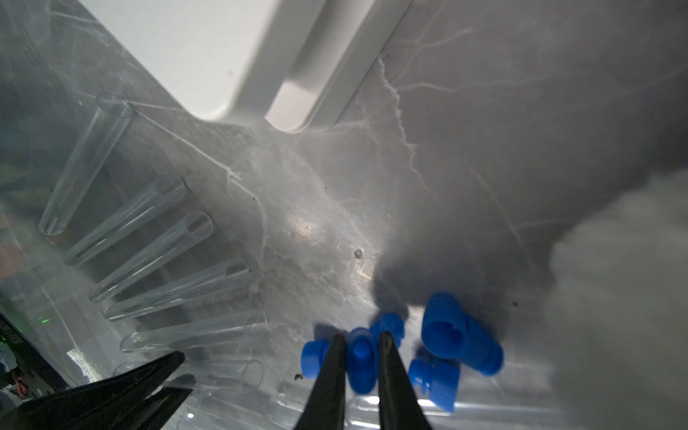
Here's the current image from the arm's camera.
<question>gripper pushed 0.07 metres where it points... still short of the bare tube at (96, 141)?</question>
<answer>Yes.</answer>
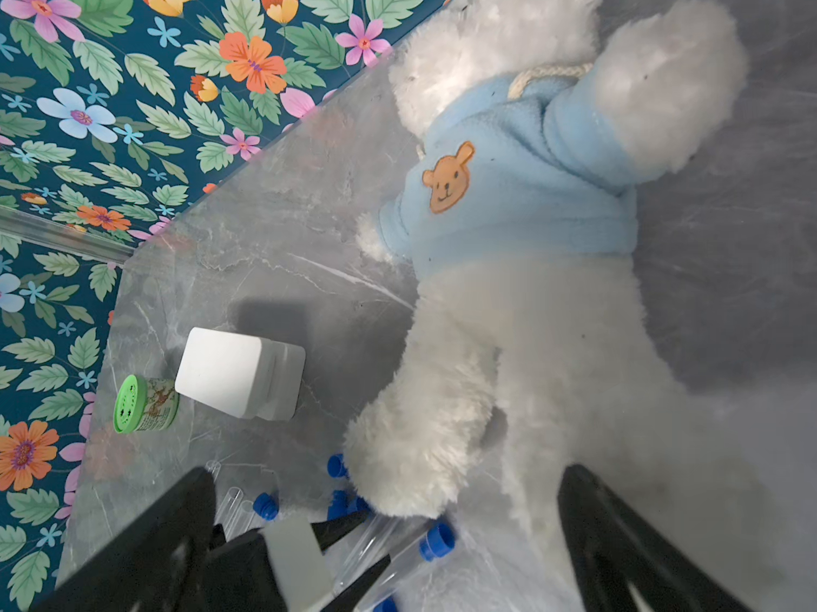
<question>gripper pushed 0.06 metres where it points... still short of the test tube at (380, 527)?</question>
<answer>Yes.</answer>
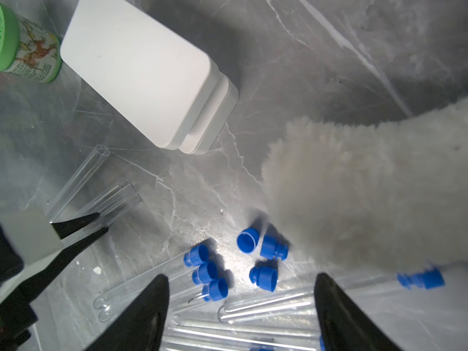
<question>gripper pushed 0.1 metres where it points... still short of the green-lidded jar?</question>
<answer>Yes.</answer>
